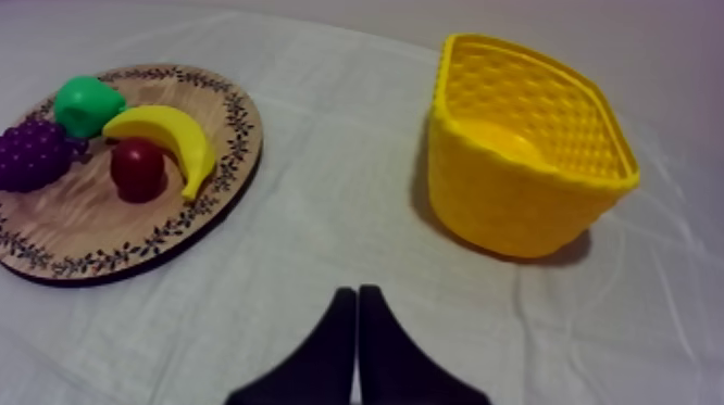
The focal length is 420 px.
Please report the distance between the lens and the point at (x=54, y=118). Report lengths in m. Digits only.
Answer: 0.375
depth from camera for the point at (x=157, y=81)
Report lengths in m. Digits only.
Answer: 0.446
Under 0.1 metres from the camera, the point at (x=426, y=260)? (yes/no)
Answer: No
